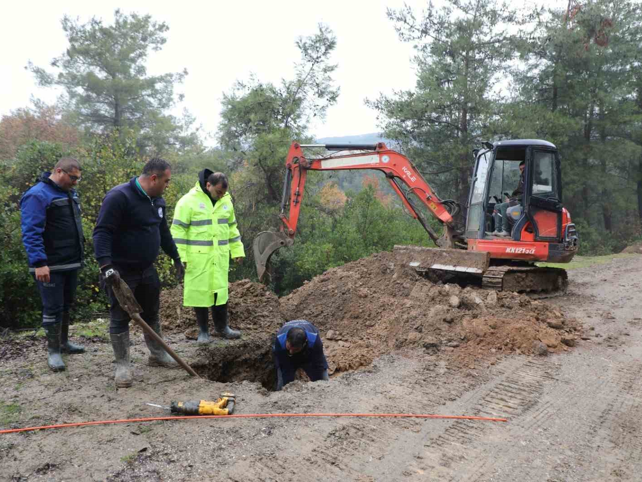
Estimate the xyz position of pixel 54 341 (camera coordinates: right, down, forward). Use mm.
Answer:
(-2364, 893, 4297)

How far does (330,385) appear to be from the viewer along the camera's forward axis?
418 centimetres

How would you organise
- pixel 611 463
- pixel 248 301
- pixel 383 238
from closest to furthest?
pixel 611 463, pixel 248 301, pixel 383 238

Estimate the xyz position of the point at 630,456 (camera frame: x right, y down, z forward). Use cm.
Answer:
(202, 140, 314)

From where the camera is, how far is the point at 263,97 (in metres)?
17.2

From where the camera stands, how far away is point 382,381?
4.29 meters

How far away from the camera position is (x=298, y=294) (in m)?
8.32

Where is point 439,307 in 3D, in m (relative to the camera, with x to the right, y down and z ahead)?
(1.48, 0.83, 6.02)

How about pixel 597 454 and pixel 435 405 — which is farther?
pixel 435 405

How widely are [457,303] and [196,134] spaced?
29.0 metres

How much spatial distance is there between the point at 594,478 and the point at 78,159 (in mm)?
11295

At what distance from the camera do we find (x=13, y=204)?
8425 millimetres

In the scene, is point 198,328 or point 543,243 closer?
point 198,328

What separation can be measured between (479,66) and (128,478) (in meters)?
19.8

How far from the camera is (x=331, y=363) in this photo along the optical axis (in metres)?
5.66

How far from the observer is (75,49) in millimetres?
22540

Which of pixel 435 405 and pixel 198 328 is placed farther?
pixel 198 328

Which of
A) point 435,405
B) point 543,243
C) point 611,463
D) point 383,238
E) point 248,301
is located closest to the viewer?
point 611,463

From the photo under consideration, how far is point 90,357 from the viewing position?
466cm

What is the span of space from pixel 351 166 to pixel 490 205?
2.63 m

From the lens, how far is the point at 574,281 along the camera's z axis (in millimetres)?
10723

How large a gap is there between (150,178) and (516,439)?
342 centimetres

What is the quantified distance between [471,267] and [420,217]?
5.90ft
